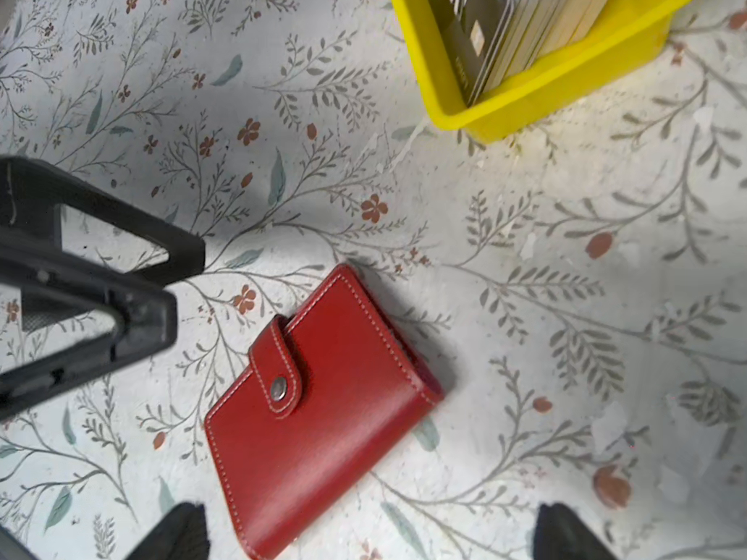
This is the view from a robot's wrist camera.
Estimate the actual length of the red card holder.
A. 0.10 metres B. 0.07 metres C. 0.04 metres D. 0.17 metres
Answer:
A. 0.10 metres
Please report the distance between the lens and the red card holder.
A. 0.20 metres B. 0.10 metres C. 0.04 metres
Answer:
A. 0.20 metres
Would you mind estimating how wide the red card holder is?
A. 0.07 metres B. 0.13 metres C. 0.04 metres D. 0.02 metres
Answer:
A. 0.07 metres
